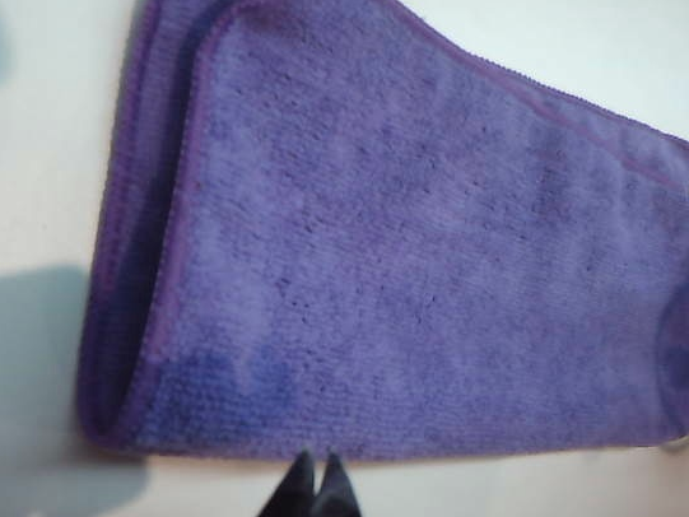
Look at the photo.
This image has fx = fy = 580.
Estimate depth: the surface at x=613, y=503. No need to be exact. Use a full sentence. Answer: In this image, the depth of the surface at x=613, y=503 is roughly 29 centimetres.
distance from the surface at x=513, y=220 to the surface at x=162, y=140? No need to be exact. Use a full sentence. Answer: The Euclidean distance from the surface at x=513, y=220 to the surface at x=162, y=140 measures 14 centimetres.
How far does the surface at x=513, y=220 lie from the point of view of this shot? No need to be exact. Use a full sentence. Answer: The photo places the surface at x=513, y=220 at a depth of 22 centimetres.
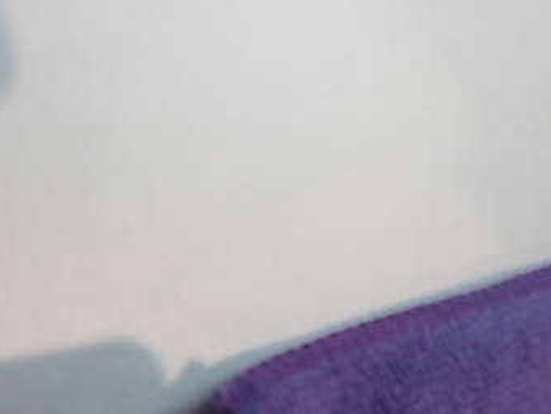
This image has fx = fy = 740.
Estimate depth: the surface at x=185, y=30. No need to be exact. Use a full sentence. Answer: In this image, the depth of the surface at x=185, y=30 is roughly 13 centimetres.
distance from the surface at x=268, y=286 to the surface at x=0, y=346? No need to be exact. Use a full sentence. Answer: The Euclidean distance from the surface at x=268, y=286 to the surface at x=0, y=346 measures 5 centimetres.
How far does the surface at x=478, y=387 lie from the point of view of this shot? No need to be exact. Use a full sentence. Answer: The photo places the surface at x=478, y=387 at a depth of 14 centimetres.
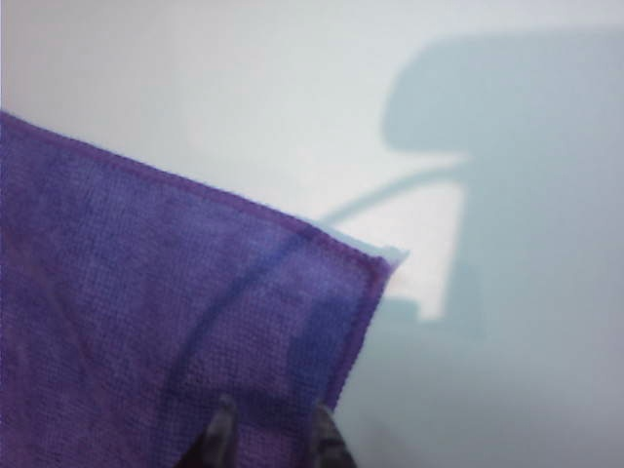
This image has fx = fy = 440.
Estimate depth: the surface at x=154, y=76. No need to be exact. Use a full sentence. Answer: In this image, the depth of the surface at x=154, y=76 is roughly 15 centimetres.
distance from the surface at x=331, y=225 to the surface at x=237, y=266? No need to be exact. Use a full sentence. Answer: The Euclidean distance from the surface at x=331, y=225 to the surface at x=237, y=266 measures 3 centimetres.
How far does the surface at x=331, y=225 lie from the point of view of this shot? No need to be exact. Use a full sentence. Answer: The photo places the surface at x=331, y=225 at a depth of 13 centimetres.
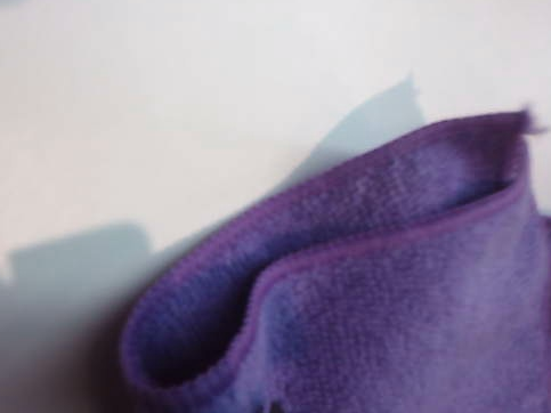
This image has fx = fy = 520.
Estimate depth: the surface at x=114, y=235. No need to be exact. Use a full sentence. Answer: In this image, the depth of the surface at x=114, y=235 is roughly 10 centimetres.
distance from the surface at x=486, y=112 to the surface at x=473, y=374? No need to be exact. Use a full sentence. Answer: The Euclidean distance from the surface at x=486, y=112 to the surface at x=473, y=374 measures 8 centimetres.
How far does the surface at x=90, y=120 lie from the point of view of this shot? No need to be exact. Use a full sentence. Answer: The photo places the surface at x=90, y=120 at a depth of 9 centimetres.
